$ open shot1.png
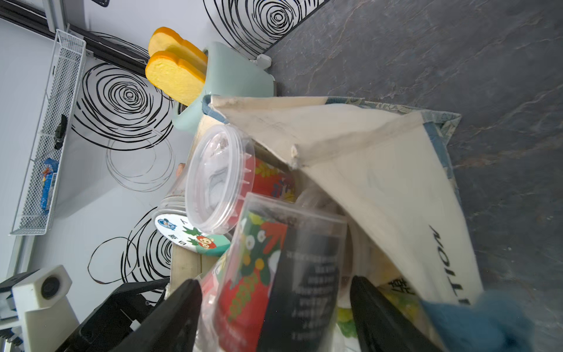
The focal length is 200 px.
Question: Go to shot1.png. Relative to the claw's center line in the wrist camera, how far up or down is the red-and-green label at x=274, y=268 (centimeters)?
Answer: 2.2 up

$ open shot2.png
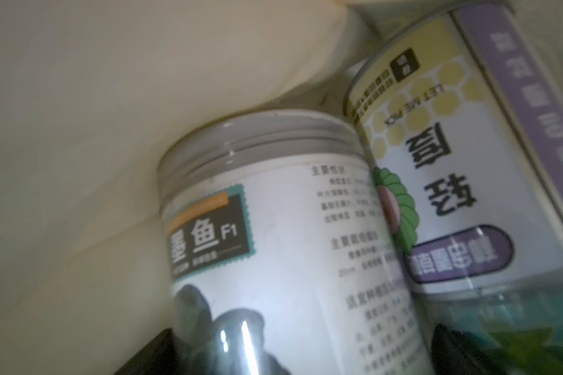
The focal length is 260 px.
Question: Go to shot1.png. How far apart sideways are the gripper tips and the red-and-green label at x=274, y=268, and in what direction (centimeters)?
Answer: 0.1 to the left

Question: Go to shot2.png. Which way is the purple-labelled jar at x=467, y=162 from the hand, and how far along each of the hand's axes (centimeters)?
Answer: 4.8 to the right, 6.0 up and 1.3 forward

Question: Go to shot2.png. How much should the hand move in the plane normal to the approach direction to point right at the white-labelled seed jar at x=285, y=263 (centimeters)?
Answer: 0.7 to the left and 3.9 up

